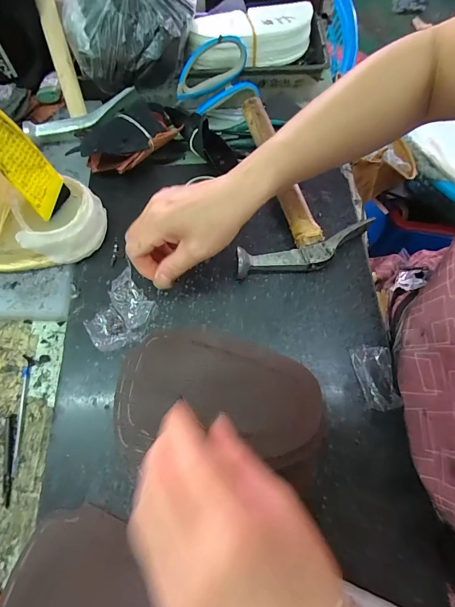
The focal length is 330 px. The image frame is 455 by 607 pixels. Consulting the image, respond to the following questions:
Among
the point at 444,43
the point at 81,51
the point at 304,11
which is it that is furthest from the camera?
the point at 304,11

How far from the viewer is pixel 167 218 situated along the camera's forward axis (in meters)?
0.25

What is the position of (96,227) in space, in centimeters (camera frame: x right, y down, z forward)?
(-13.8, -8.0, 33.8)

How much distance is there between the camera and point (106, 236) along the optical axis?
0.36 meters

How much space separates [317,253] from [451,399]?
0.519 ft

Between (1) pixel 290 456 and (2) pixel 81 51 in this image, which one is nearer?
(1) pixel 290 456

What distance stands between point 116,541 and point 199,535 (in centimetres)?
16.1

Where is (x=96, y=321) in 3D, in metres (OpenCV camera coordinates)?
(-0.127, 0.017, 0.313)

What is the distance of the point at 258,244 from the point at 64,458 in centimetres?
27.1

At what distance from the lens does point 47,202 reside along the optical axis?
1.034 ft

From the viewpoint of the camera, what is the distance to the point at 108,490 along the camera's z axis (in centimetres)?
27.1

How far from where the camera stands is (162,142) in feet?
1.26

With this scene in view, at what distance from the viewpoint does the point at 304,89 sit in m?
0.44

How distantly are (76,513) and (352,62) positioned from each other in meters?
0.79

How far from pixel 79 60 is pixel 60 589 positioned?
524mm

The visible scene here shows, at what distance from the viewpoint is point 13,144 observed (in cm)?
27.2

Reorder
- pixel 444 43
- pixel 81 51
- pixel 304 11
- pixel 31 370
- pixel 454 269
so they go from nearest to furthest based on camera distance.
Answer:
pixel 454 269 < pixel 444 43 < pixel 31 370 < pixel 81 51 < pixel 304 11

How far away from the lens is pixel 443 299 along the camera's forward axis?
0.810 ft

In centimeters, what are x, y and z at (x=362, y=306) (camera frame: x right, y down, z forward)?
(13.0, 0.2, 33.5)

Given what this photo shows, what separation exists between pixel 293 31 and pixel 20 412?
531mm

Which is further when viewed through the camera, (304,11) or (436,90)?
(304,11)

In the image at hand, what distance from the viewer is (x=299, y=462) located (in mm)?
276

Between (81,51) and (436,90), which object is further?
(81,51)
